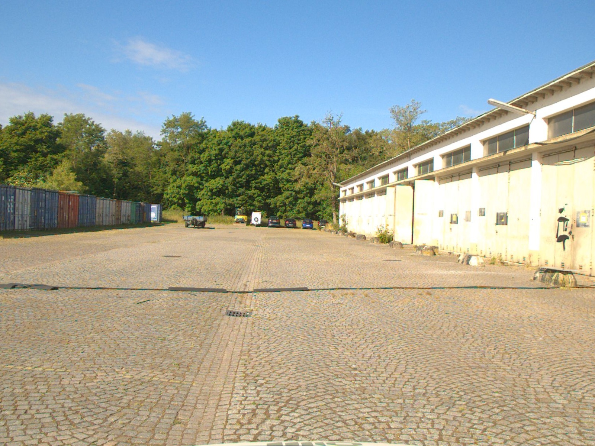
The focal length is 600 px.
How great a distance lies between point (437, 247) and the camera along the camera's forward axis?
86.7ft

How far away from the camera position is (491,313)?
33.2 ft

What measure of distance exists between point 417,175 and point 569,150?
62.0ft

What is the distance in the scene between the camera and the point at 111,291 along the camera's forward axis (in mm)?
11929

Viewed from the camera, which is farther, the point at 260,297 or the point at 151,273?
the point at 151,273

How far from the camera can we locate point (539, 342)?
7.78 meters

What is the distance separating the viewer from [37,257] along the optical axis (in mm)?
19542

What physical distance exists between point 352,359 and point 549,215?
15237 millimetres

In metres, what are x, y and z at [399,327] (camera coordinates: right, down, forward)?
(1.49, 1.45, 8.80)

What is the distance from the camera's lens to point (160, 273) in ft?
51.5

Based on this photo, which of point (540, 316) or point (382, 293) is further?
point (382, 293)

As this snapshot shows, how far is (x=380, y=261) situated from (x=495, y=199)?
20.4 ft

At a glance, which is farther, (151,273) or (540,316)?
(151,273)

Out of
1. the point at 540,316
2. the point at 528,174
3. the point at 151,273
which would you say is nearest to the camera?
the point at 540,316

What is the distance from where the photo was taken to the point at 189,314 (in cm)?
970

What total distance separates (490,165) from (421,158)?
34.6 feet

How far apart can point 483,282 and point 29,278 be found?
10.8 metres

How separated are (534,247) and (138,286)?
13.9m

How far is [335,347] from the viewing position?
24.3ft

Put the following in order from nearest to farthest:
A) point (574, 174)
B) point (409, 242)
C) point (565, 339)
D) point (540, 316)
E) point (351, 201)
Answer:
point (565, 339)
point (540, 316)
point (574, 174)
point (409, 242)
point (351, 201)

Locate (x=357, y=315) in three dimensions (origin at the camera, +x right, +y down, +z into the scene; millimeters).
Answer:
(997, 1454, 9961)

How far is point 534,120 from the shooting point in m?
20.8

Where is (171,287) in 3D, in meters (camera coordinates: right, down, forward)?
(-2.70, 1.32, 12.85)
